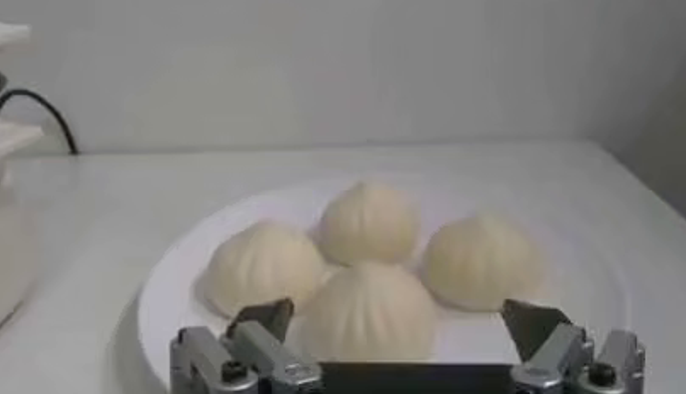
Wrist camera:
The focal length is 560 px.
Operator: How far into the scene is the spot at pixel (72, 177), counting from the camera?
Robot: 0.638 m.
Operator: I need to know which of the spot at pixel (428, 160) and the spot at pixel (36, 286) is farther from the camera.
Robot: The spot at pixel (428, 160).
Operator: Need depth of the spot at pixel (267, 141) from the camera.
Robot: 0.675 m.
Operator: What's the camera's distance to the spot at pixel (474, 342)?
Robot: 0.355 m.
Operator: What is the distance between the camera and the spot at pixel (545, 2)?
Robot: 0.593 m.
